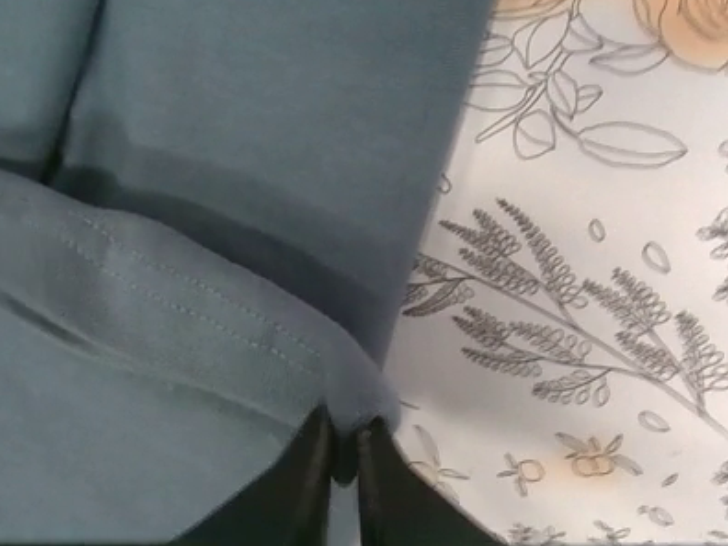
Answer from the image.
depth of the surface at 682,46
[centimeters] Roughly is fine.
14 cm.
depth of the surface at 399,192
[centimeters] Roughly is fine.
16 cm.
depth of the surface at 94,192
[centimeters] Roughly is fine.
18 cm.
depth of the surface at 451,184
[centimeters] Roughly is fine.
16 cm.
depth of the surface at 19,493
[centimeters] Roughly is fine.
20 cm.
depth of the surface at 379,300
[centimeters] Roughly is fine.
17 cm.
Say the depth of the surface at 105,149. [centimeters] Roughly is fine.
18 cm.
